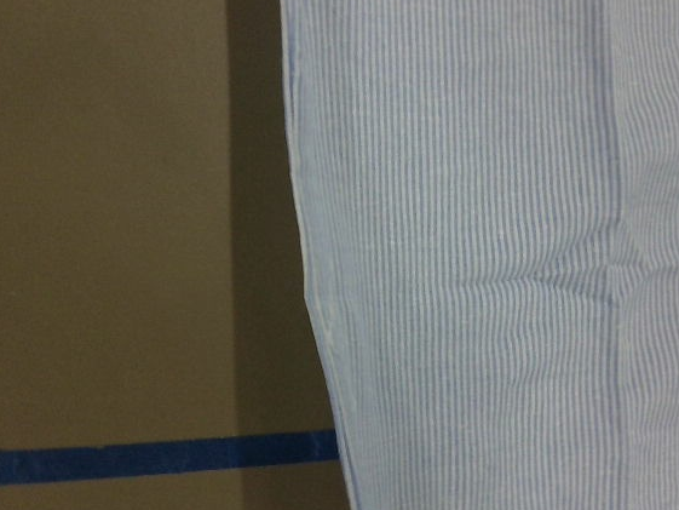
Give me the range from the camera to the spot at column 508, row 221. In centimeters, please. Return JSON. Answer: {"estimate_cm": 19.7}
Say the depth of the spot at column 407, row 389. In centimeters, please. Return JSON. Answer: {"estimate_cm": 18.9}
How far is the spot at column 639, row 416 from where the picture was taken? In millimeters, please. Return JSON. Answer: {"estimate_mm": 208}
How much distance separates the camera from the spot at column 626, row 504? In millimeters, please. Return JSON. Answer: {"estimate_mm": 207}
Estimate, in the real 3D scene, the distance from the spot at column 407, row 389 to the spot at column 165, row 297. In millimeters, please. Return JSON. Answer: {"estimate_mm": 84}
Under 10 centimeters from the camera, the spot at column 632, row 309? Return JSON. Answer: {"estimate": false}
